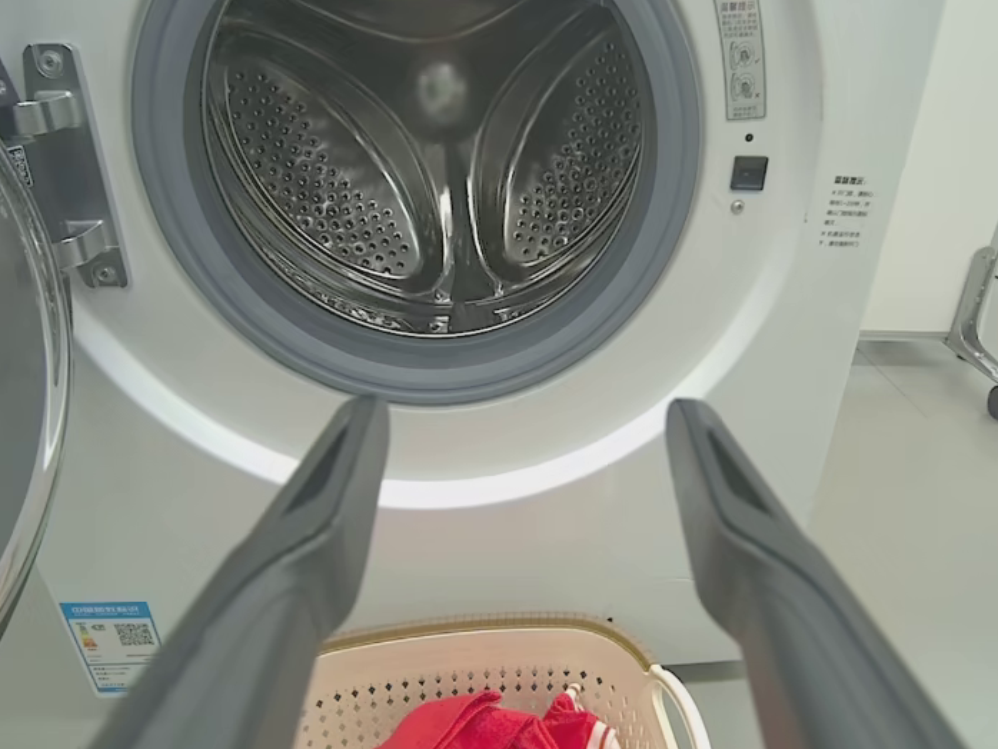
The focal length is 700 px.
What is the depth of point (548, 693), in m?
0.48
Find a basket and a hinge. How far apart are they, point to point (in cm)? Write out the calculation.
Basket: pixel (383, 671), depth ≈ 46.6 cm
Hinge: pixel (53, 149), depth ≈ 35.8 cm
Difference in the image plane ≈ 35.9 cm
Depth difference = 46.6 - 35.8 = 10.8 cm
Straight-line distance = √(difference in the image plane² + depth difference²) = √(35.9² + 10.8²) = 37.5 cm
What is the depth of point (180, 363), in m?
0.43
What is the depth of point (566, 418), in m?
0.47
